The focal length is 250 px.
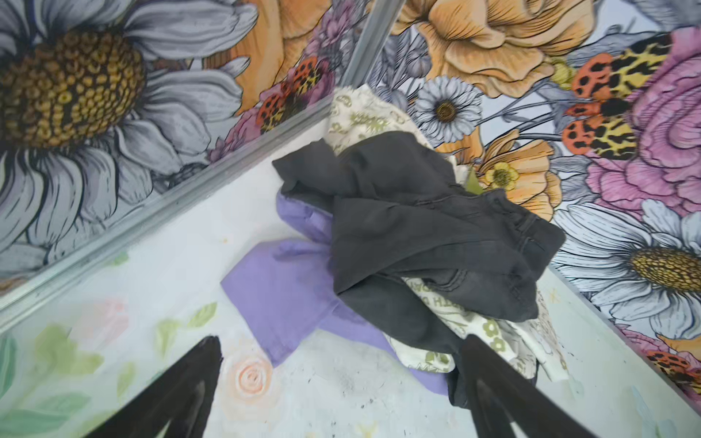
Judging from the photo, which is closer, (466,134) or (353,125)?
(353,125)

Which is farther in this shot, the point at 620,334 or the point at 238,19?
the point at 620,334

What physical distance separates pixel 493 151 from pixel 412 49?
24.0 centimetres

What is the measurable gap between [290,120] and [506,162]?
42.1 cm

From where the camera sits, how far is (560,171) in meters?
0.427

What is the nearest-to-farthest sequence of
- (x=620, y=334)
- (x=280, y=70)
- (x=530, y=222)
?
(x=530, y=222) < (x=280, y=70) < (x=620, y=334)

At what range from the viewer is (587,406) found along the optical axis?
0.387 m

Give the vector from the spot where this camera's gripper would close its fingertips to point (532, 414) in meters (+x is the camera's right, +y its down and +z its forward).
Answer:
(0.050, -0.001, -0.030)

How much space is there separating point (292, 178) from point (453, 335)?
0.243 m

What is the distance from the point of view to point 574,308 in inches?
18.57

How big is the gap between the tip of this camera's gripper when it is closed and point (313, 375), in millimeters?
215

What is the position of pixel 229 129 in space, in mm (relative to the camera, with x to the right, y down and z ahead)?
(-159, -107, 349)

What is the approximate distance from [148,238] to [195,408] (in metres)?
0.251

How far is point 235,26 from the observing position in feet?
0.803

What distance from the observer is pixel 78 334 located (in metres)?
0.219

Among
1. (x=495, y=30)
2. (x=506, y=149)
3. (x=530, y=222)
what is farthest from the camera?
(x=506, y=149)

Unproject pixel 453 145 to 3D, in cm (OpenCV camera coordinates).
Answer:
(23.5, -12.9, 51.8)

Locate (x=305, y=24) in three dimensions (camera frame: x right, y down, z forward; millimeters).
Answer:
(-48, -228, 321)

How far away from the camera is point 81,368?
21.1 cm

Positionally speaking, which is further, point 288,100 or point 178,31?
point 288,100

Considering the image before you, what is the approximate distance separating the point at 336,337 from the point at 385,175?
0.194m

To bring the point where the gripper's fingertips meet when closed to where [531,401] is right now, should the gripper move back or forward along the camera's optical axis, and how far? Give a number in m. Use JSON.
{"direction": "back", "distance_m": 0.029}

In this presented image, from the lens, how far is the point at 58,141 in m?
0.192

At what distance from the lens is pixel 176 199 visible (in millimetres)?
338

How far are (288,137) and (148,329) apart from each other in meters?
0.325

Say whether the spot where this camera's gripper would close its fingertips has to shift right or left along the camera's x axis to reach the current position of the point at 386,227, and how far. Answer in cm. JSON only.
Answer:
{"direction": "right", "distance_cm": 4.6}

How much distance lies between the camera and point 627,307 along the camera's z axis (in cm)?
48.8
